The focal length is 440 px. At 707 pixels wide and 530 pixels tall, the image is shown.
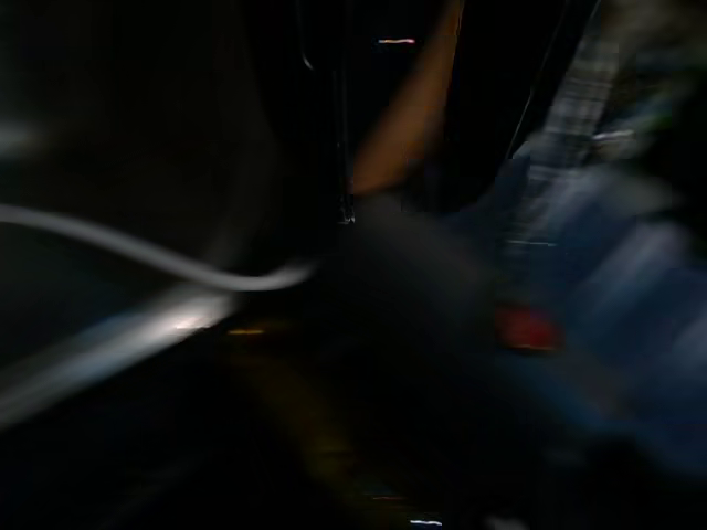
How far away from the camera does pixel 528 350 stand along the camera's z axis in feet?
1.032

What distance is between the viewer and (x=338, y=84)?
0.216ft

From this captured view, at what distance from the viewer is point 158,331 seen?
318mm

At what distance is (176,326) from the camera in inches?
12.88

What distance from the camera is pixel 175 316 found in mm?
324

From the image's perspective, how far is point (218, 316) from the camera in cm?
34.9

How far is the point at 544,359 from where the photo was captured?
0.314 m
